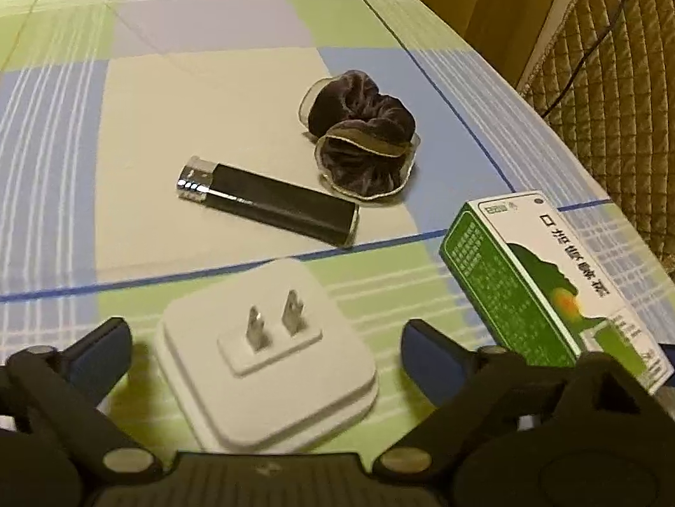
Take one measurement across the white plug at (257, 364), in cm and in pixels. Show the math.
Actual size: about 5.9 cm
Edges: (179, 404), (347, 320)
Size in pixels = sqrt((347 - 179)^2 + (404 - 320)^2) = 188 px
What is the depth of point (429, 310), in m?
0.189
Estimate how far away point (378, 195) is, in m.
0.222
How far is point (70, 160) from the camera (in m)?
0.225
